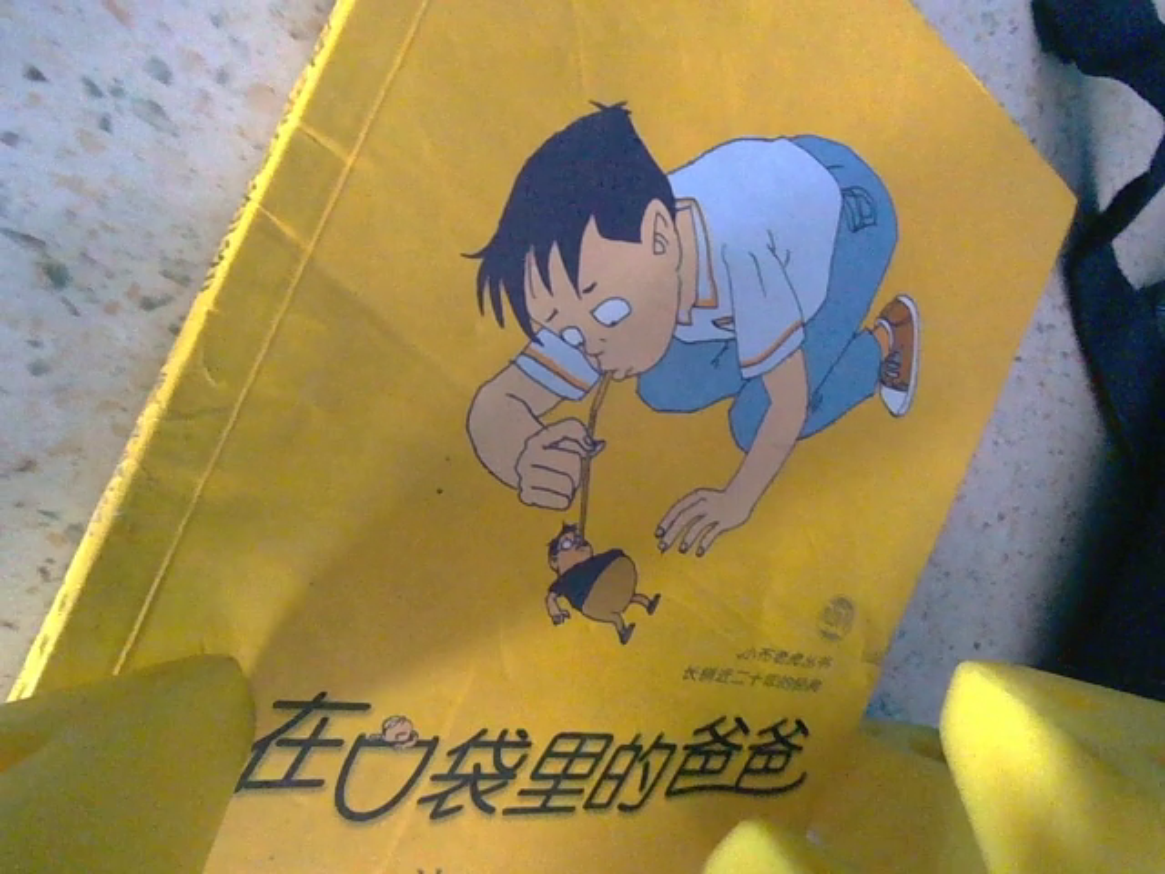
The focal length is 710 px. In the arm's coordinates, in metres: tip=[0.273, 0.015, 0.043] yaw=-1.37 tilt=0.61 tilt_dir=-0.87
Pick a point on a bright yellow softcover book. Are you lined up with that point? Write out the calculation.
Bright yellow softcover book: pixel (552, 447)
Going straight down, the gripper lands at: (521, 631)
Gap right in the image ≈ 0.006 m
Gap up in the image ≈ 0.029 m
Image right, in the arm's axes = (cos(yaw), sin(yaw)) = (cos(-1.37), sin(-1.37)) = (0.199, -0.980)
Image up, in the arm's axes = (-sin(yaw), cos(yaw)) = (0.980, 0.199)
Move = gap right × image right + gap up × image up = 0.006 × (0.199, -0.980) + 0.029 × (0.980, 0.199) = (0.030, 0.000) m
Goal = tip + move = (0.273, 0.015) + (0.030, 0.000) = (0.303, 0.015) m
Distance to move = √(0.030² + 0.000²) = 0.030 m
Lined up (within 0.02 m)? 0.030 ≥ 0.02, so no
